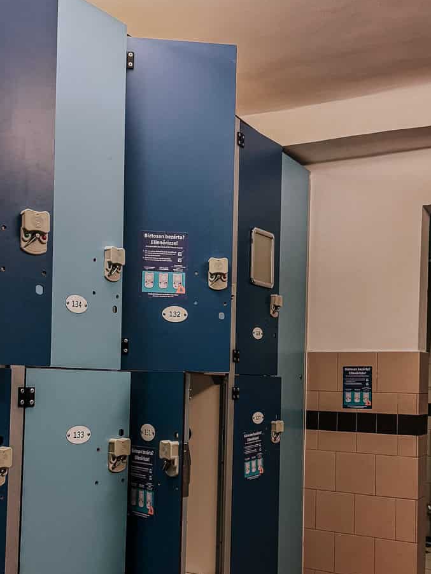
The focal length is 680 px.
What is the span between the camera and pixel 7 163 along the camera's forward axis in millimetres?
1954

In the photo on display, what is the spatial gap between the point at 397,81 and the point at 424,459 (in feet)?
6.88

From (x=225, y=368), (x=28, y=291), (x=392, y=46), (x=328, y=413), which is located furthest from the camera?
(x=328, y=413)

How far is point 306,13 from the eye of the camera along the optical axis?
3.05 meters

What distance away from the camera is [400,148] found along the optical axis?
13.1ft

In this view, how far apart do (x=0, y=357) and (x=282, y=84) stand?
2467 millimetres

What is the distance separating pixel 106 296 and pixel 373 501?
2252 mm

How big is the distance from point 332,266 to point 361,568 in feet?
5.87

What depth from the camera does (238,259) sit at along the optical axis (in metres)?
3.35

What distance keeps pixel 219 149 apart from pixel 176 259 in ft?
1.49

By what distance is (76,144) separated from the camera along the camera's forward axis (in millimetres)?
2324

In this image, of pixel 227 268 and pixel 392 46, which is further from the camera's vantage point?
pixel 392 46

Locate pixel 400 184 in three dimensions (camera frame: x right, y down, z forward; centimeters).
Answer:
(107, -58, 403)

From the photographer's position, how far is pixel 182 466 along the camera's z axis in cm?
226

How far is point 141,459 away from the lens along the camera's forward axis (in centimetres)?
241

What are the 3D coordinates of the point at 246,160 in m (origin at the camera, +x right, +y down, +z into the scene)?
(0.16, -0.62, 3.49)

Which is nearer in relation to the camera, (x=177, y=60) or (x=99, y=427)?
(x=99, y=427)

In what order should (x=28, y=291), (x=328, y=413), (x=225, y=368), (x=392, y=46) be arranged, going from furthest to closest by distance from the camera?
(x=328, y=413), (x=392, y=46), (x=225, y=368), (x=28, y=291)

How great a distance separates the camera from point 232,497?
10.5 ft

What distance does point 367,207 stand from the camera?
162 inches

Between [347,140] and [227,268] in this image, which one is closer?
[227,268]

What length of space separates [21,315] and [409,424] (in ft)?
8.40

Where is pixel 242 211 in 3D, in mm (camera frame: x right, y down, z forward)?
(132, -363, 3420)
